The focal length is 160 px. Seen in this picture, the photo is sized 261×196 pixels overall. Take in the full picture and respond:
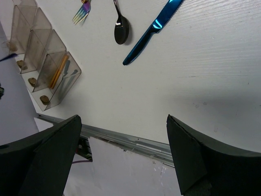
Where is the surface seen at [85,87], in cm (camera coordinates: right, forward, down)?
(-13.2, 46.9, -3.9)

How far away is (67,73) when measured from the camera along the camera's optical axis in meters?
0.445

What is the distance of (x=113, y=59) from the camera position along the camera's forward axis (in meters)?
0.371

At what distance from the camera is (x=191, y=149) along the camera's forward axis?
91 millimetres

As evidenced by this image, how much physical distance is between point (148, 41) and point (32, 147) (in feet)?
0.906

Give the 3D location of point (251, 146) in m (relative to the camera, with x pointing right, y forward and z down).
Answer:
(0.202, 0.263, 0.076)

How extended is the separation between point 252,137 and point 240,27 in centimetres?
17.2

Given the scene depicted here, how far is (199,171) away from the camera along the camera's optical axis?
0.263 ft

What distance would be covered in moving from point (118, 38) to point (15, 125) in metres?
0.724

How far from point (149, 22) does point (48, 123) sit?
652 mm

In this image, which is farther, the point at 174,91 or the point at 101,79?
the point at 101,79

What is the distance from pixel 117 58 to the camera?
36.3 cm

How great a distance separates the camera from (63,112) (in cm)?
61.3

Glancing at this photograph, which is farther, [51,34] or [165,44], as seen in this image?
[51,34]

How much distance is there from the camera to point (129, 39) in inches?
12.84

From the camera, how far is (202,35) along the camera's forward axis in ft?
0.811

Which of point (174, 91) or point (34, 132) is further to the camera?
point (34, 132)

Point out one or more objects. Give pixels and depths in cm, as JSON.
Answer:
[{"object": "blue knife", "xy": [151, 32], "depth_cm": 29.0}]
